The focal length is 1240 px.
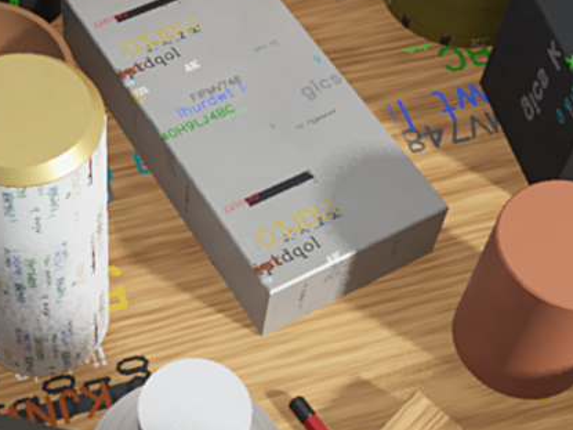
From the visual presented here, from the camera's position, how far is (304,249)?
0.48 meters

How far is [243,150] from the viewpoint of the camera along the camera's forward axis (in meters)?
0.51

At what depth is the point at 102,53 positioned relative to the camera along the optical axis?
1.732 feet

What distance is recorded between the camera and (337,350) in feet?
1.64

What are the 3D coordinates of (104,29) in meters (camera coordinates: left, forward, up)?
(0.079, 0.534, 0.080)

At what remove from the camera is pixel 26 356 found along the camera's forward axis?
0.46 metres

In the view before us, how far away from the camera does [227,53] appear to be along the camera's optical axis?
1.753 ft

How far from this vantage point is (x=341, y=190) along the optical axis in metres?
0.50

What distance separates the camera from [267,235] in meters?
0.48

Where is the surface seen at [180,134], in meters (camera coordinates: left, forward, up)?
(0.043, 0.507, 0.033)

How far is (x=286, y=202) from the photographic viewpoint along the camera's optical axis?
494mm
